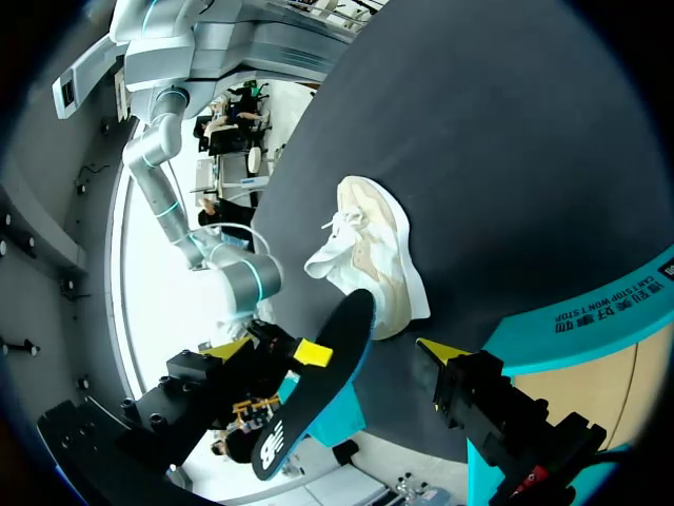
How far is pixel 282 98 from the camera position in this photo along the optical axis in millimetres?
2574

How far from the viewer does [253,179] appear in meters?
3.023

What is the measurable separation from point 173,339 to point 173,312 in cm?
39.3

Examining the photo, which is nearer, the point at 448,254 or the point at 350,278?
the point at 448,254

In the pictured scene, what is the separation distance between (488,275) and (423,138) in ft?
0.739

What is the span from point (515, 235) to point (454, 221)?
94 millimetres

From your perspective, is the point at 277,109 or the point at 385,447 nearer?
the point at 385,447

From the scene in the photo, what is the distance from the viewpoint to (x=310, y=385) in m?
0.211

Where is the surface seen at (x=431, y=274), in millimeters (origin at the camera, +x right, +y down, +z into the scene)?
(150, 25, 325)

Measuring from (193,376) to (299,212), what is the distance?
0.643m

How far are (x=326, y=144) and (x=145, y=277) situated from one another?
11.055ft

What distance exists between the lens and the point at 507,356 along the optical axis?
0.131 m

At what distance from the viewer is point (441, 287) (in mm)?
311

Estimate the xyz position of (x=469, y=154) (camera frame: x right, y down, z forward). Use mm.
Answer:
(183, -142, 239)

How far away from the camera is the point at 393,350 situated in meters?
0.411

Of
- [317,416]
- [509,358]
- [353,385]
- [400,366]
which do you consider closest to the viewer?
[509,358]

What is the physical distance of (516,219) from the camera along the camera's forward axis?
0.202m

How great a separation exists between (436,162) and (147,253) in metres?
3.685

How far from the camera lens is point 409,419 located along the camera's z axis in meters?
0.379

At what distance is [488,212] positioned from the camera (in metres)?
0.235

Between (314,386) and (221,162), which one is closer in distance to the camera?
(314,386)

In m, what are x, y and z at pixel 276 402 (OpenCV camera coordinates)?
(-0.771, 1.889, 2.421)

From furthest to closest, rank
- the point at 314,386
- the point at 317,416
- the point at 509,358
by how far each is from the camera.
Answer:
the point at 314,386 > the point at 317,416 > the point at 509,358
